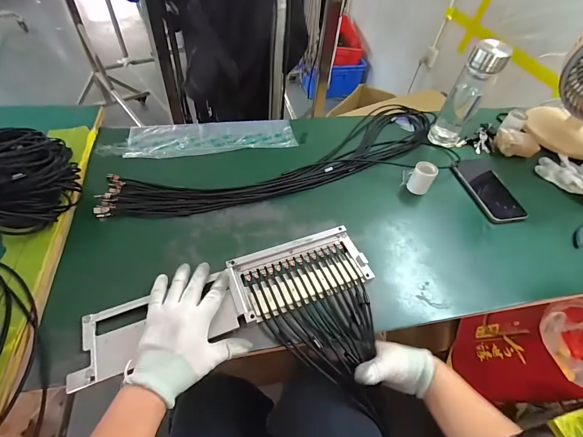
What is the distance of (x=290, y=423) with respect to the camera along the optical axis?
44.2cm

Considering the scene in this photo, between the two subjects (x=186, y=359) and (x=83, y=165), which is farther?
(x=83, y=165)

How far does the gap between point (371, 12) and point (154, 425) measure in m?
2.44

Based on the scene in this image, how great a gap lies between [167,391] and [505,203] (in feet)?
2.08

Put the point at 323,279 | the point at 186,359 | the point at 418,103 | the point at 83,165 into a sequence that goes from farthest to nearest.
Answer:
the point at 418,103, the point at 83,165, the point at 323,279, the point at 186,359

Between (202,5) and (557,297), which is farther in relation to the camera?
(202,5)

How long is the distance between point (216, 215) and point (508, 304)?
1.535 ft

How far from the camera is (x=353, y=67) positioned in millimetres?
2193

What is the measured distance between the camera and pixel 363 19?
216.0cm

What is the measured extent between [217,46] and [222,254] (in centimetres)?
54.9

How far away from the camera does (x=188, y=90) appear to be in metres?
0.88

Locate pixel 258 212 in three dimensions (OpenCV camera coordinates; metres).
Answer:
(-0.060, -0.011, 0.548)

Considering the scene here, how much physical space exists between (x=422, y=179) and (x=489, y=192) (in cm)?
14.5

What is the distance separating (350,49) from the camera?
7.055ft

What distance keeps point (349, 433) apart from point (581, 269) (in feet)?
1.52

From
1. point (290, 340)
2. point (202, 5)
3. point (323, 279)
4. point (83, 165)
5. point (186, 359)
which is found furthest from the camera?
point (202, 5)

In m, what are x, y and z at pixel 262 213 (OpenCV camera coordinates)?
(-0.053, -0.008, 0.547)

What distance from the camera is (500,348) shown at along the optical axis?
2.182ft

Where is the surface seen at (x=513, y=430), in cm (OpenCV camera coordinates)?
(23.5, 22.6, 33.9)

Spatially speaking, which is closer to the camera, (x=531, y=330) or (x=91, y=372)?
(x=91, y=372)

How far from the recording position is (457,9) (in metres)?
1.44

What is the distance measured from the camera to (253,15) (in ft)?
2.32

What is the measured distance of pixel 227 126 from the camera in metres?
0.68
